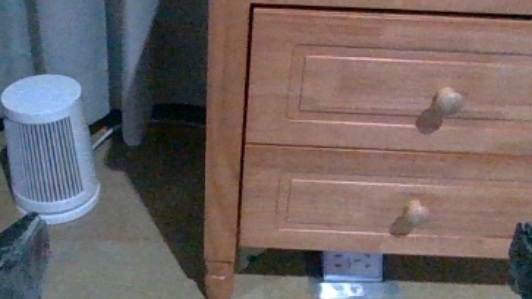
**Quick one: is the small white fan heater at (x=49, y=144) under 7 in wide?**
Yes.

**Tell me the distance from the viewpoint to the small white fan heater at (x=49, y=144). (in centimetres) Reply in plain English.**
From the lens, the small white fan heater at (x=49, y=144) is about 82 cm away.

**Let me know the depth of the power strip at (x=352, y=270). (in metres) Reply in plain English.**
The z-distance from the camera to the power strip at (x=352, y=270) is 0.77 m.

